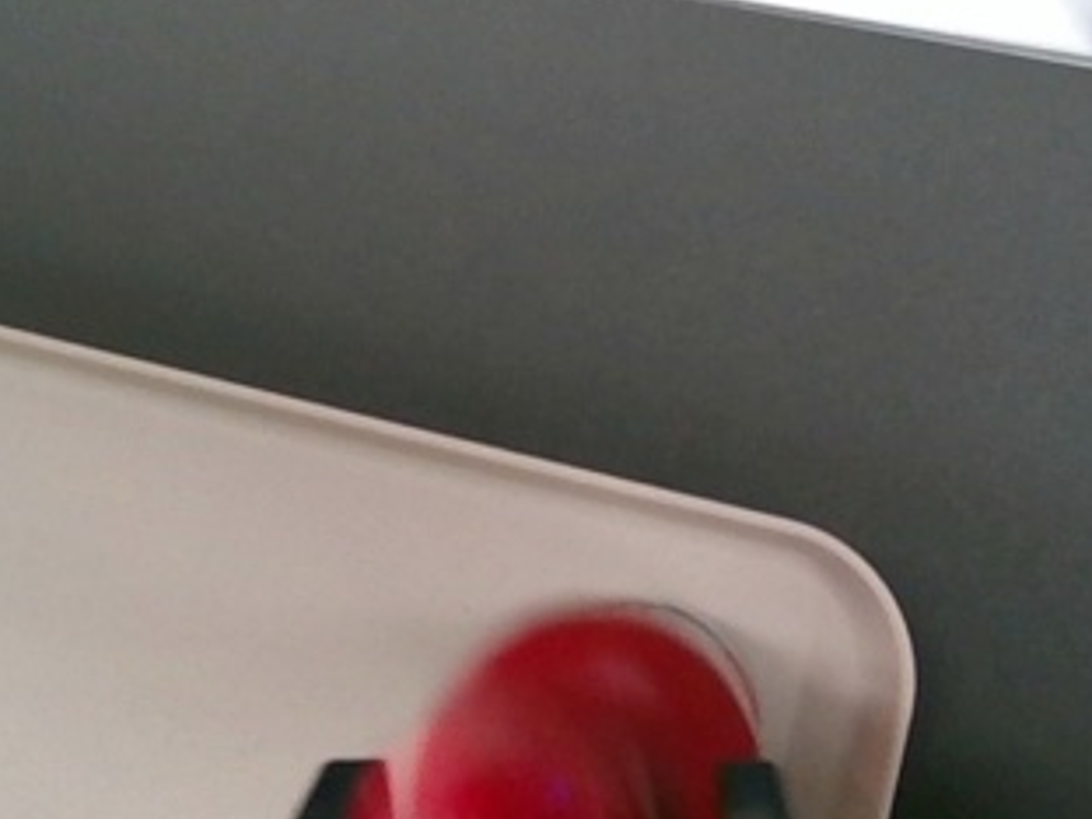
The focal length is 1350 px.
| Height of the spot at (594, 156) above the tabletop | 0 cm. |
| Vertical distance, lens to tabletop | 31 cm. |
